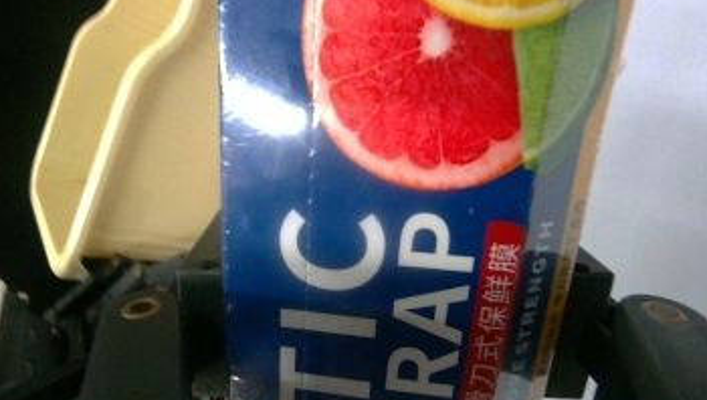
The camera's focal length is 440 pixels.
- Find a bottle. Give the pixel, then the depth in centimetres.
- not in frame
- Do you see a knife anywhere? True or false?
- false
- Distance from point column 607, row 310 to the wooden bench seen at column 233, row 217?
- can't see any wooden bench
